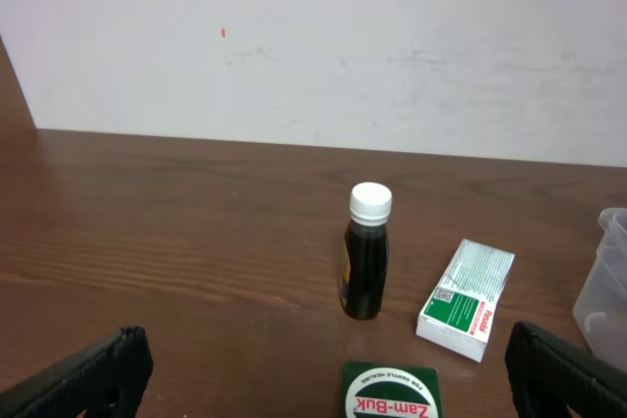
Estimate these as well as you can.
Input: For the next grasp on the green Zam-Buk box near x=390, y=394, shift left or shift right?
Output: right
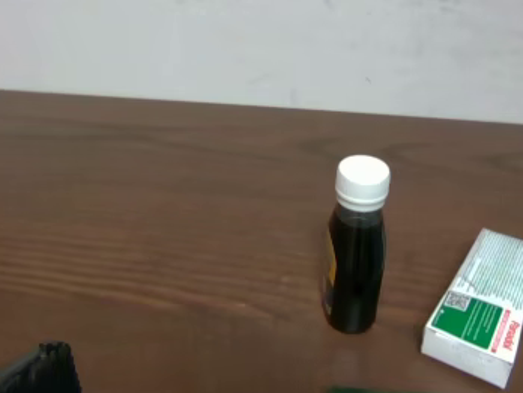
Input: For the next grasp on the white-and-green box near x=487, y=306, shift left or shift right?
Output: right
